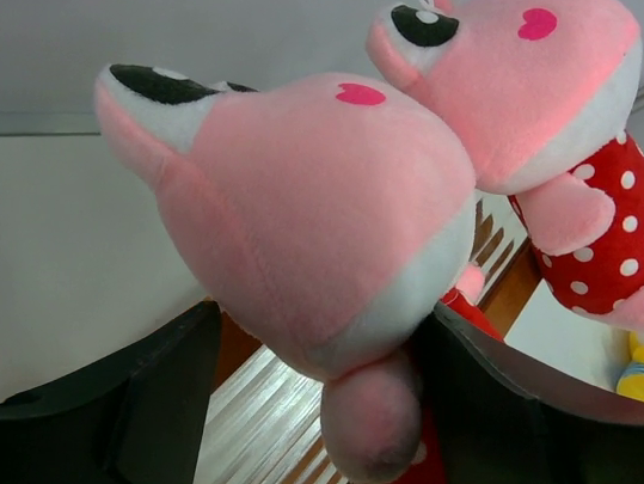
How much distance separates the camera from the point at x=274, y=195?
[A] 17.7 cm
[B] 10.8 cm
[B] 10.8 cm

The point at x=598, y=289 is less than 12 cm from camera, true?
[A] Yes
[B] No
[B] No

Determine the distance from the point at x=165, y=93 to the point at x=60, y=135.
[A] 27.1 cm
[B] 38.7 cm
[B] 38.7 cm

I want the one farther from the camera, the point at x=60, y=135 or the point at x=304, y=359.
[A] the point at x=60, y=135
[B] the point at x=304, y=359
[A] the point at x=60, y=135

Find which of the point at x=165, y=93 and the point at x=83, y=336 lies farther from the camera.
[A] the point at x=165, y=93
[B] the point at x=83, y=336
[B] the point at x=83, y=336

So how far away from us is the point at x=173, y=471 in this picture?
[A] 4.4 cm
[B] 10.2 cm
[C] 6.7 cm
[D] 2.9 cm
[B] 10.2 cm

